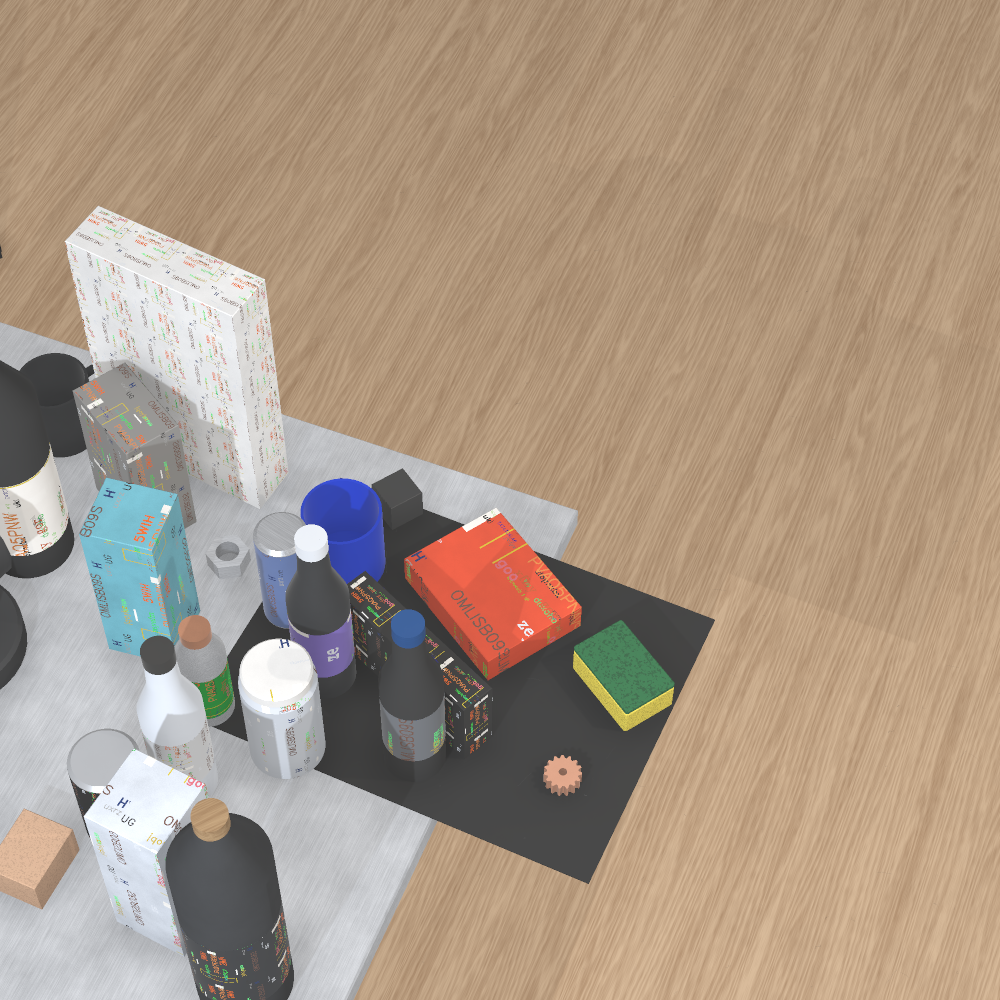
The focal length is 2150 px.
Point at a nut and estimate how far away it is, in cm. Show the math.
Position in the image: (225, 548)
Edge pixels: (225, 536), (230, 577)
Span in pixels = √((230 − 225)² + (577 − 536)²) = 41 px
Physical span ≈ 4.4 cm
Depth = focal length × physical span / span in pixels = 2150 × 4.4 / 41 = 230.7 cm
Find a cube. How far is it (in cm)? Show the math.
Position in the image: (399, 498)
Edge pixels: (388, 476), (409, 519)
Span in pixels = √((409 − 388)² + (519 − 476)²) = 48 px
Physical span ≈ 5.0 cm
Depth = focal length × physical span / span in pixels = 2150 × 5.0 / 48 = 224.0 cm
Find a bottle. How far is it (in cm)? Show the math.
Position in the image: (321, 613)
Edge pixels: (287, 615), (350, 607)
Span in pixels = √((350 − 287)² + (615 − 607)²) = 64 px
Physical span ≈ 5.9 cm
Depth = focal length × physical span / span in pixels = 2150 × 5.9 / 64 = 198.2 cm
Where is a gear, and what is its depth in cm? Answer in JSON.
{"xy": [562, 775], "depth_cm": 205.8}
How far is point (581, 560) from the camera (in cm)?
300.1
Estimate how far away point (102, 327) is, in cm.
213.6
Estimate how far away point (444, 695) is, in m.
2.010
